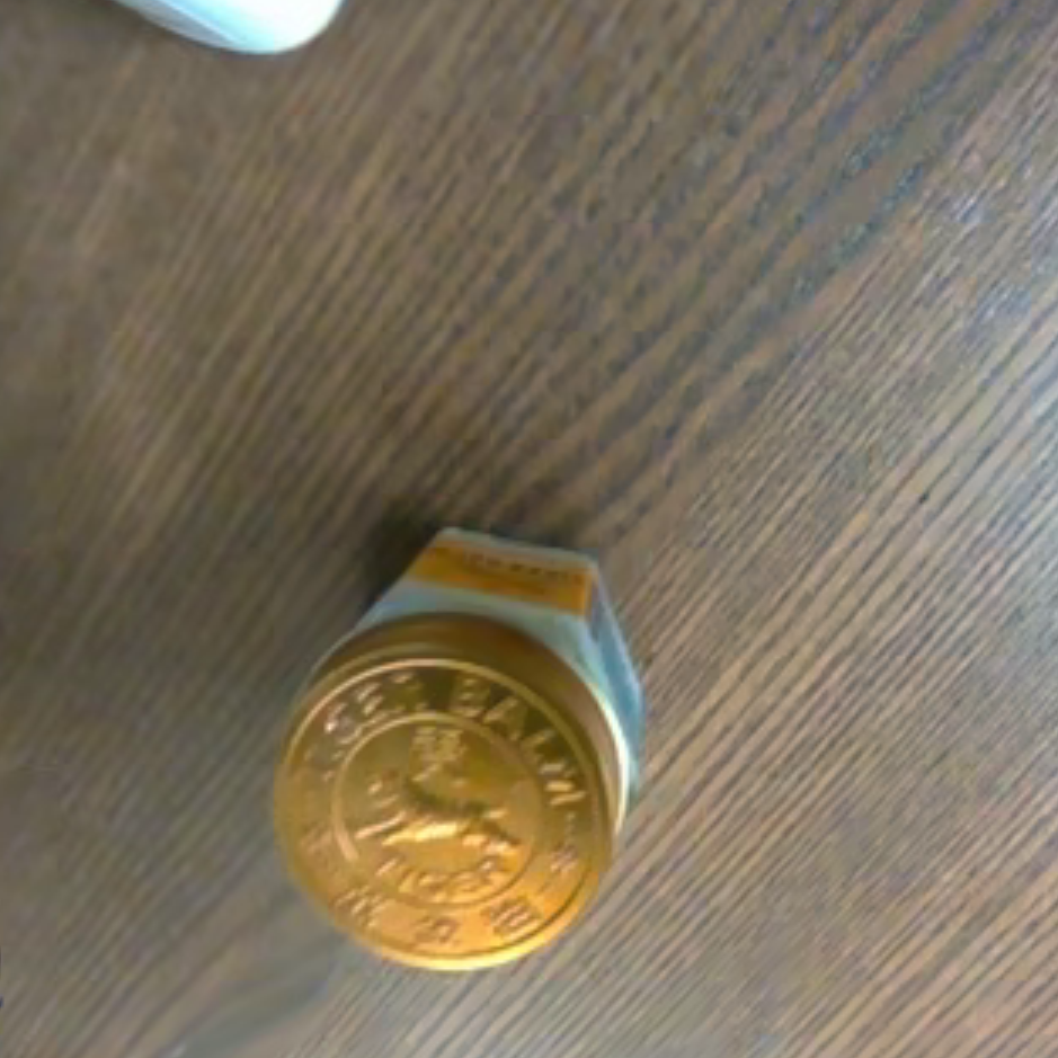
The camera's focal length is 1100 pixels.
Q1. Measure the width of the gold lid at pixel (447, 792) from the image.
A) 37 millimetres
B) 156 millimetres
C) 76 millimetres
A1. A) 37 millimetres

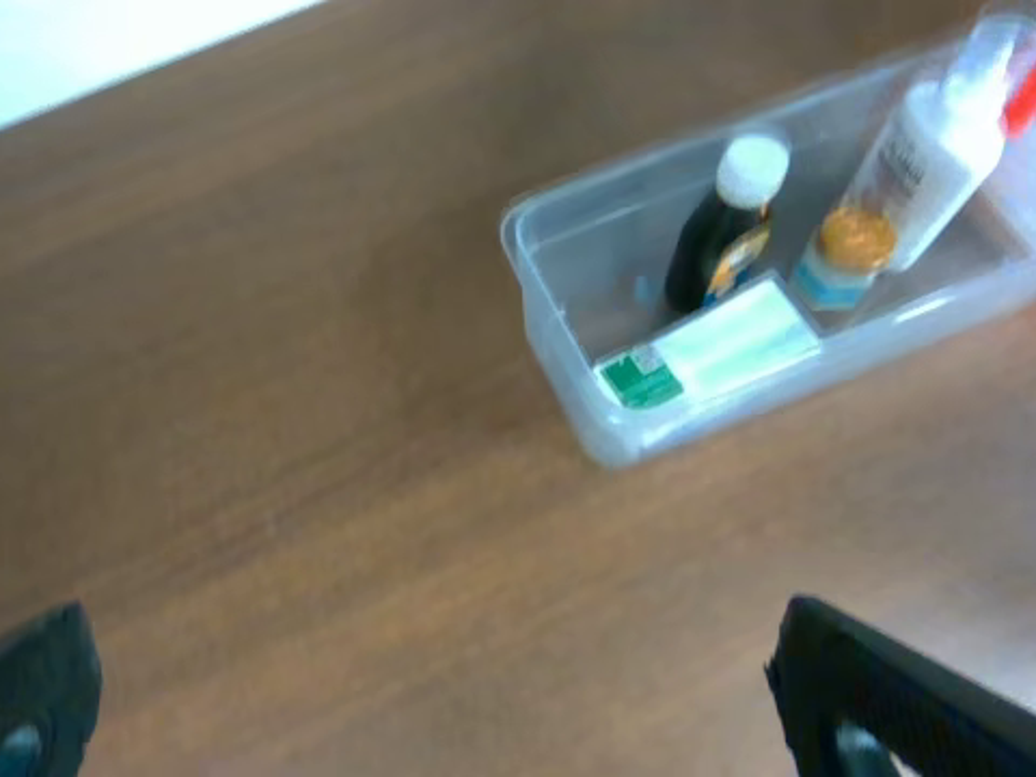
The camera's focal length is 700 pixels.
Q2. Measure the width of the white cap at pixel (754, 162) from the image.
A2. 30 millimetres

